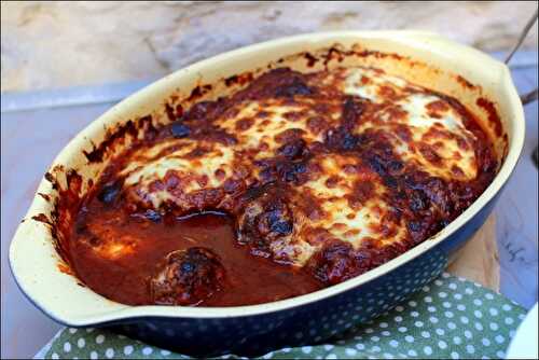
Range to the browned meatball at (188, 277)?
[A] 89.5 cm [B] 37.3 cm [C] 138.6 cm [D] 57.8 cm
[D] 57.8 cm
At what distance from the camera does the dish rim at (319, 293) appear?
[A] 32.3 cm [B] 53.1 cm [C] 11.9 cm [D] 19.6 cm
[B] 53.1 cm
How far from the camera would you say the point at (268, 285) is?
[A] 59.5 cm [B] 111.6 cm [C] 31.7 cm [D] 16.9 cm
[A] 59.5 cm
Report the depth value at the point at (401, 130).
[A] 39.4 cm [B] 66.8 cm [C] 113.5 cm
[B] 66.8 cm
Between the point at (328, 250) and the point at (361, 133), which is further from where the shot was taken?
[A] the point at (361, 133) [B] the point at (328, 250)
[A] the point at (361, 133)
